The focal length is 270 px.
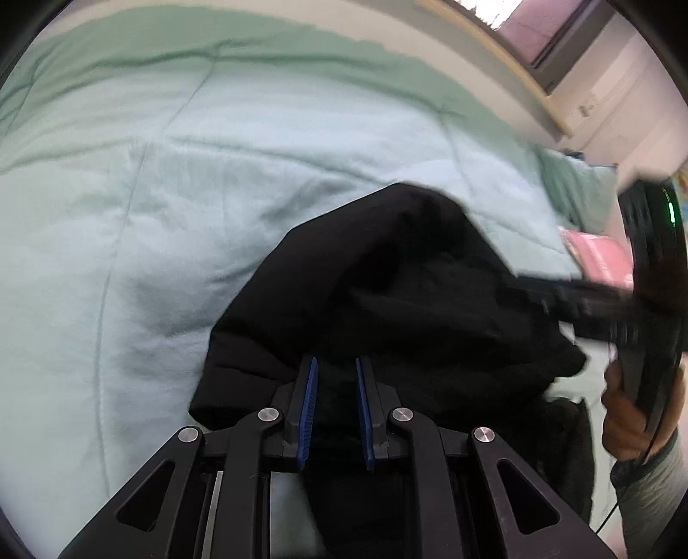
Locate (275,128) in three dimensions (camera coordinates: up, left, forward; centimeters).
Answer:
(14.7, 5.8, 20.1)

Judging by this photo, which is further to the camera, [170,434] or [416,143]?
[416,143]

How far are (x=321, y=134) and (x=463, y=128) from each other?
318 mm

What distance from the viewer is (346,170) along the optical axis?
0.21 m

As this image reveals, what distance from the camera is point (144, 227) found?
12.6 centimetres

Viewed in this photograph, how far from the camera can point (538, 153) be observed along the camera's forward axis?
19.80 inches

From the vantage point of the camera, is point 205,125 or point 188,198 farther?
point 205,125

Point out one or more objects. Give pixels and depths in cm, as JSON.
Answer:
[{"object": "large black garment", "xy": [387, 291], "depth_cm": 16.2}, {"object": "pale green quilt", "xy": [172, 194], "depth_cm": 14.1}]

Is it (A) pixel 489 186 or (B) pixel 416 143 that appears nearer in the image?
(B) pixel 416 143

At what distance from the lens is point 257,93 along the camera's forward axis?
0.701 ft

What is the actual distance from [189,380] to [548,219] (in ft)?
2.19

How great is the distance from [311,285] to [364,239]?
4.0 centimetres

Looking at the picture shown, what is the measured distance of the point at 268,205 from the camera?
0.554 feet

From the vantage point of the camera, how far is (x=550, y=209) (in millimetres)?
478

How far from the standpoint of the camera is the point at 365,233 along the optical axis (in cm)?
14.4

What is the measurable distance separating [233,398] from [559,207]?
80.8 cm

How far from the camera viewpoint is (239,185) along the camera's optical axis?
16.5 cm

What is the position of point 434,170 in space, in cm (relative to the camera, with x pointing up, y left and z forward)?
(14.4, -11.1, 27.9)
